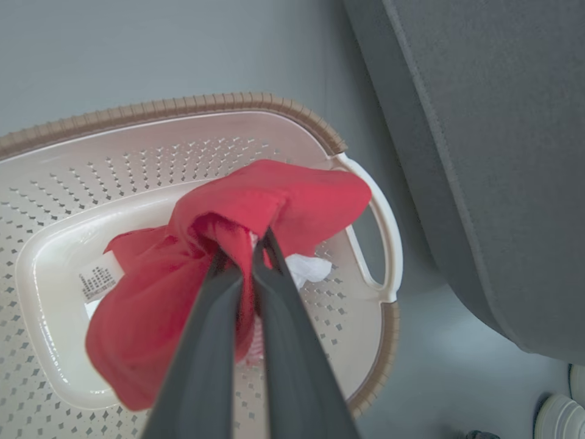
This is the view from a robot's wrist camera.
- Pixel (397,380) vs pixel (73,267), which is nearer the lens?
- pixel (73,267)
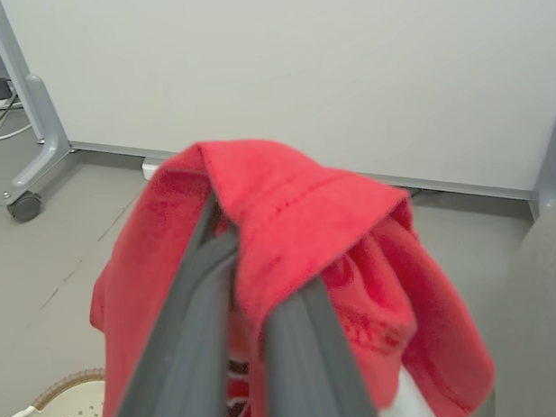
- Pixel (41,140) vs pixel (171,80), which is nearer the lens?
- pixel (171,80)
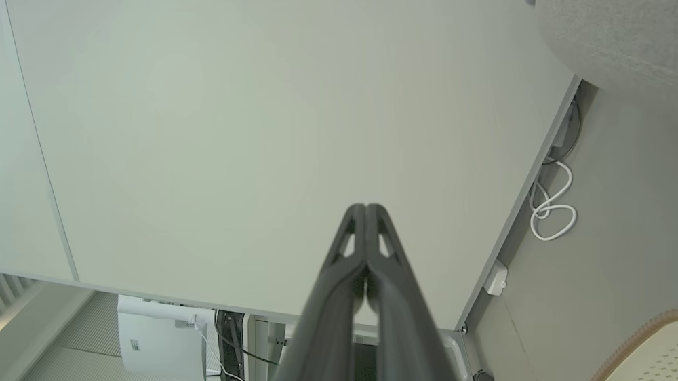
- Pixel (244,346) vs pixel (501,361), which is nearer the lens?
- pixel (501,361)
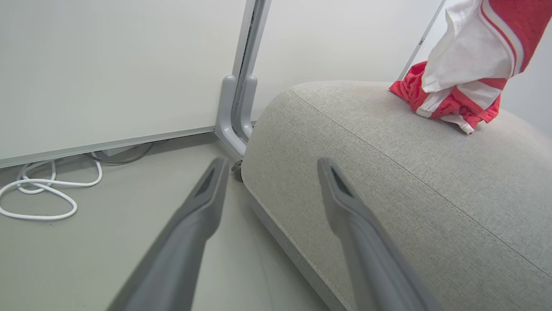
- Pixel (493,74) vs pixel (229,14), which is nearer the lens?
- pixel (493,74)
